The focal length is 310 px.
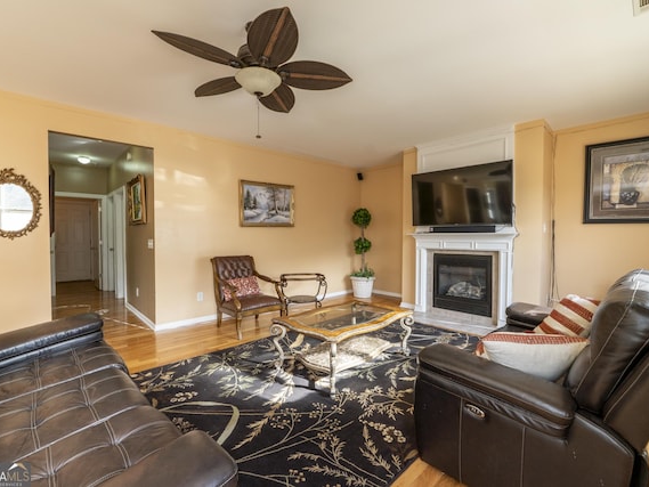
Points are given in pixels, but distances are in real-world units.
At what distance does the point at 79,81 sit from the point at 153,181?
52.3 inches

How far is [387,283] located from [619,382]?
502 cm

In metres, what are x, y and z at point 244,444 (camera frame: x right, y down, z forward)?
(-0.45, 1.14, 1.76)

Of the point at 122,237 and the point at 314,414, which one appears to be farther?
the point at 122,237

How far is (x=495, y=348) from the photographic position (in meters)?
1.43

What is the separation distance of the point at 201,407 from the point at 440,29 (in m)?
3.02

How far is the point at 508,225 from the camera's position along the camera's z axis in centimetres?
393

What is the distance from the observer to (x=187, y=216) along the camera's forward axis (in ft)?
13.6

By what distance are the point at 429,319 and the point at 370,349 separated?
71.2 inches

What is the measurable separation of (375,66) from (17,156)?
11.5 feet

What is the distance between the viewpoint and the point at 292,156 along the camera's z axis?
5260 mm

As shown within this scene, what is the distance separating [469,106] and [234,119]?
2.61 m

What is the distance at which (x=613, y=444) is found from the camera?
1.06m

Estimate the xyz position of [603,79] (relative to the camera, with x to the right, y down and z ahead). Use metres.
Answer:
(2.44, -1.44, 2.74)

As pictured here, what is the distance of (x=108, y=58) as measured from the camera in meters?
2.39

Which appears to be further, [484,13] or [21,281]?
[21,281]

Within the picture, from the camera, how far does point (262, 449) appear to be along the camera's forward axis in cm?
171

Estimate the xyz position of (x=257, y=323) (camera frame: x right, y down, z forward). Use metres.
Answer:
(-0.91, 1.08, 4.18)

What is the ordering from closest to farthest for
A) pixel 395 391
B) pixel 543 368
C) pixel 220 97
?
pixel 543 368 → pixel 395 391 → pixel 220 97

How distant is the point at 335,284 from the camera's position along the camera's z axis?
6.11 m

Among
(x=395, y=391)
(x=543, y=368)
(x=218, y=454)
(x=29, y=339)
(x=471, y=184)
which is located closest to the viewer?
(x=218, y=454)

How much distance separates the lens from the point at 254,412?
2085mm

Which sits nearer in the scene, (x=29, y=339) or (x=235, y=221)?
(x=29, y=339)
